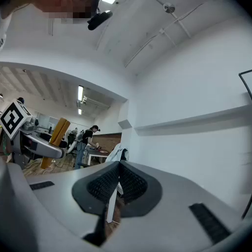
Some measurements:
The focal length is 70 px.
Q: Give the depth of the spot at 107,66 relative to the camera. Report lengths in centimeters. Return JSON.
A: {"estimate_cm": 146.9}
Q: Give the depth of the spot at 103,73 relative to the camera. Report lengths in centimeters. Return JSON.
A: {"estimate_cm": 139.8}
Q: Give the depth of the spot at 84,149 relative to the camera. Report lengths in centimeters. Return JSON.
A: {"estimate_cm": 216.5}
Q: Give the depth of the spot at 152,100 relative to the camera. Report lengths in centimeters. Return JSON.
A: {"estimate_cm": 127.7}
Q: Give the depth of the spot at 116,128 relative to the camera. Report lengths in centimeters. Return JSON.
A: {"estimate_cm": 233.8}
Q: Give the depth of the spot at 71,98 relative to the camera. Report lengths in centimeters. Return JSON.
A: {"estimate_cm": 391.0}
